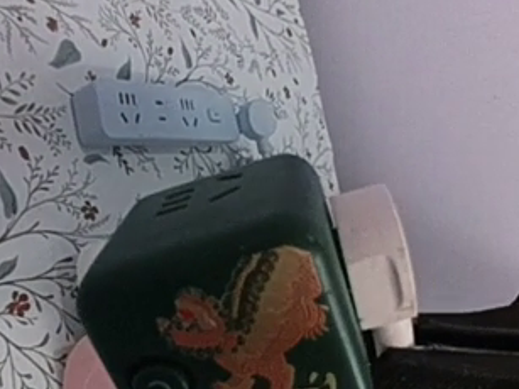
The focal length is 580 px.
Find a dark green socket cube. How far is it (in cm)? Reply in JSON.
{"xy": [215, 305], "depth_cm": 11.3}
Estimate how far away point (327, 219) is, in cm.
12.7
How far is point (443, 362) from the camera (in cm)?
15.6
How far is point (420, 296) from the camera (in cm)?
77.0
